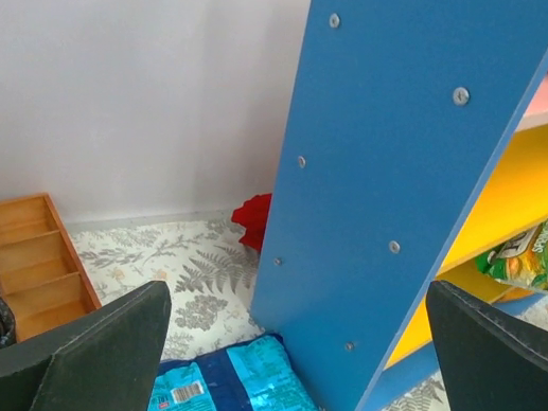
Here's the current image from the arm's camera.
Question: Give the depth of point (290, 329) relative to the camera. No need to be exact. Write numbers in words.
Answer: Fifty-three centimetres.

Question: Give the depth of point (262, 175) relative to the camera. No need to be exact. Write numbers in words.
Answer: Seventy-eight centimetres.

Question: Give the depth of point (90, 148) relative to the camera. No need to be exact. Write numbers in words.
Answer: Sixty-five centimetres.

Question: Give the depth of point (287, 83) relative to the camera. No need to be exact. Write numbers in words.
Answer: Sixty-nine centimetres.

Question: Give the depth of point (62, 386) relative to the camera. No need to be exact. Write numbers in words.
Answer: Eight centimetres.

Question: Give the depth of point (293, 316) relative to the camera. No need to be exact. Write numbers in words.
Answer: Fifty-two centimetres.

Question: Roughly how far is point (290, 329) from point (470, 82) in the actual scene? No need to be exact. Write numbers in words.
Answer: Thirty-six centimetres.

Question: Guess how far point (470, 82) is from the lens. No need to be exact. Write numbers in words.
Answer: Twenty-seven centimetres.

